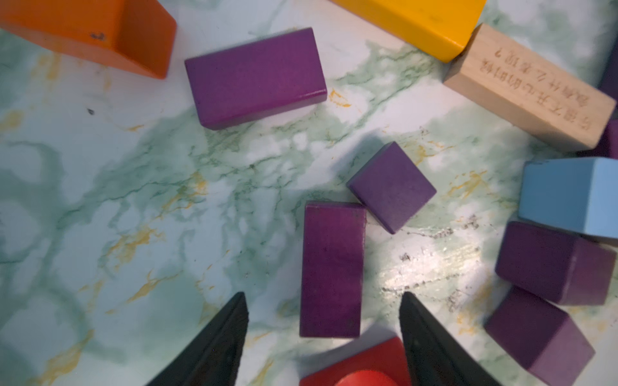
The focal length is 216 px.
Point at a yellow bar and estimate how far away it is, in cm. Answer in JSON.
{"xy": [417, 20], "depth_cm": 10.1}
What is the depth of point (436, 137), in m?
0.117
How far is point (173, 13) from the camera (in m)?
0.110
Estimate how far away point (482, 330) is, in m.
0.120
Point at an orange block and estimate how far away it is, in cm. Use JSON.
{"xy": [100, 30], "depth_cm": 8.0}
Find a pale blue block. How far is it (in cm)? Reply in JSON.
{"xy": [568, 197], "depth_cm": 9.6}
